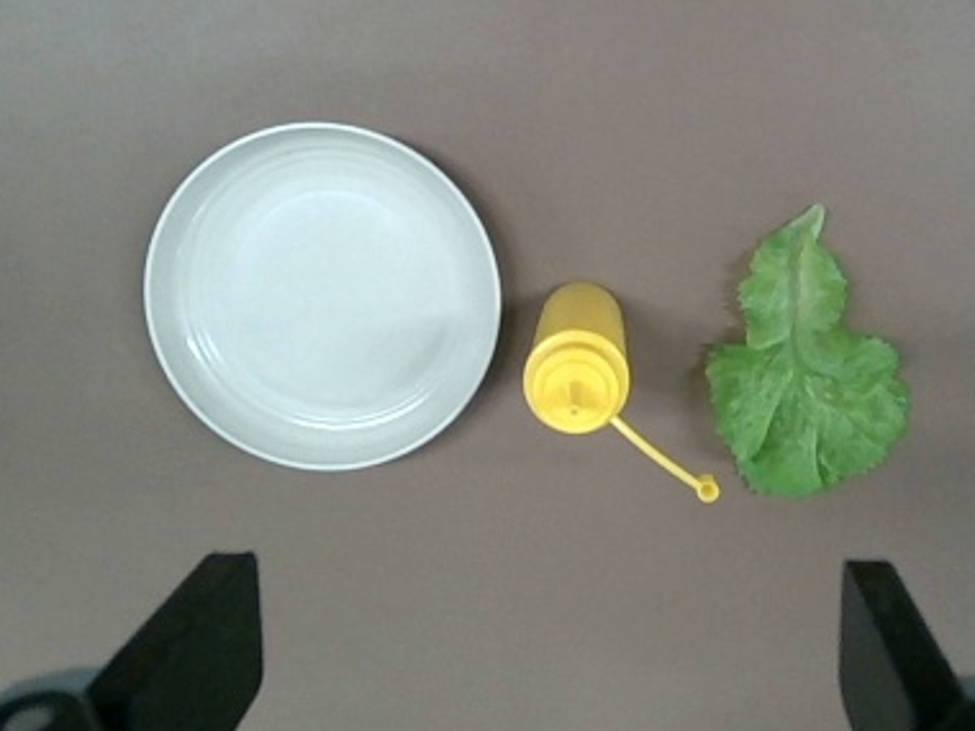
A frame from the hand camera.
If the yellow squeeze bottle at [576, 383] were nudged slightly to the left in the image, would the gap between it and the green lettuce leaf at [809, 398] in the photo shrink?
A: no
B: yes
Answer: A
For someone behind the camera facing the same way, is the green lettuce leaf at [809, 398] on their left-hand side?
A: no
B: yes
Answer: A
